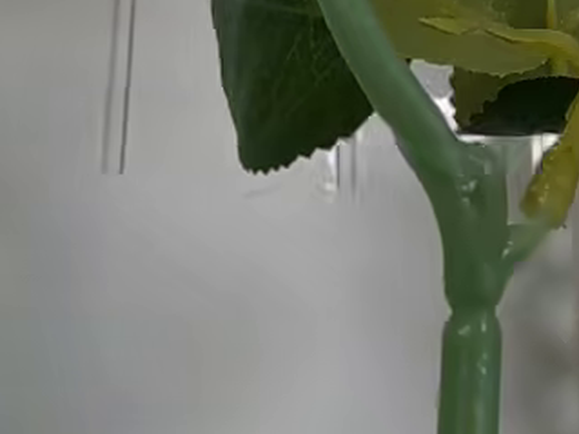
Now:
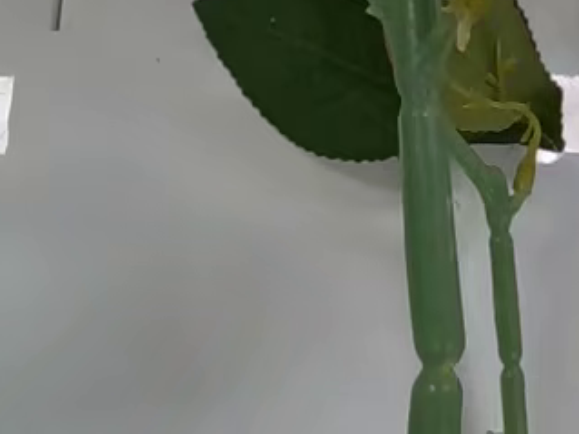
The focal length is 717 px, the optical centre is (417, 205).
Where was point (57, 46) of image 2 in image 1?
out of view
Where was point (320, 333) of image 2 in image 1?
out of view
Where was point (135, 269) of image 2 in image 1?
out of view
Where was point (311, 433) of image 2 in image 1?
out of view
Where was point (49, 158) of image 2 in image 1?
out of view
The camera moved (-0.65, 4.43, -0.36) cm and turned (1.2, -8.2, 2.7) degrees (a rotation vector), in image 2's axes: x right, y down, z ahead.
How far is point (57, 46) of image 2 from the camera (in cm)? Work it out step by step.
In image 1: out of view, so can't triangulate
Depth by eye ≈ 18.5 cm
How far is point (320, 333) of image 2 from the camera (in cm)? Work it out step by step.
In image 1: out of view, so can't triangulate
Depth by eye ≈ 17.4 cm
